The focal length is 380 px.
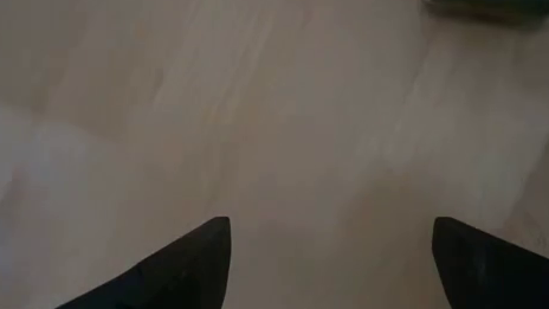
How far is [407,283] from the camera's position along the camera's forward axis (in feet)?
0.36

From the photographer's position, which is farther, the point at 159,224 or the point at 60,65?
the point at 60,65

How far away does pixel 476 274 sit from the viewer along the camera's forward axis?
8.1 cm

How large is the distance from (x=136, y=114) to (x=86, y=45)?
0.04 meters

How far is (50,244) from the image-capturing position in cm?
14.5

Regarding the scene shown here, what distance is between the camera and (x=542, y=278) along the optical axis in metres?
0.07

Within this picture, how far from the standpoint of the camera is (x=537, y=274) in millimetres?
68

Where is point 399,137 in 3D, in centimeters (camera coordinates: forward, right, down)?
(11.7, 3.9, -0.5)

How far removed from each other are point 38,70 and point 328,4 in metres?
0.12

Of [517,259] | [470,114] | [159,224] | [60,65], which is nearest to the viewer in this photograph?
[517,259]

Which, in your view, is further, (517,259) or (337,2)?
(337,2)

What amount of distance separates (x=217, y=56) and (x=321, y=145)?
50 millimetres

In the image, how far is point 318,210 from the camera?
0.12 metres

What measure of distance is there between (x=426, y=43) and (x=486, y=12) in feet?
0.06

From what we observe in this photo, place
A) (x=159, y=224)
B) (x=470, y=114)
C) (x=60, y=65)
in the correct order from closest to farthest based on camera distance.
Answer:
1. (x=470, y=114)
2. (x=159, y=224)
3. (x=60, y=65)

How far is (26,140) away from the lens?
156 millimetres

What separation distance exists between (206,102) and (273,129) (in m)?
0.03

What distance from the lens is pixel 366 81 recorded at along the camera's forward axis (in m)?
0.12

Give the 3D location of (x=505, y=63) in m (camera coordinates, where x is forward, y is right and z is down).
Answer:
(0.111, 0.070, -0.027)

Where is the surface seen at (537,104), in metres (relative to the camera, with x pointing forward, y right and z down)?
(0.107, 0.077, -0.015)

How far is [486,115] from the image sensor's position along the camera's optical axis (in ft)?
0.36

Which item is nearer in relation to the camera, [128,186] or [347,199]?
[347,199]

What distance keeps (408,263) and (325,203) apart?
0.100 feet
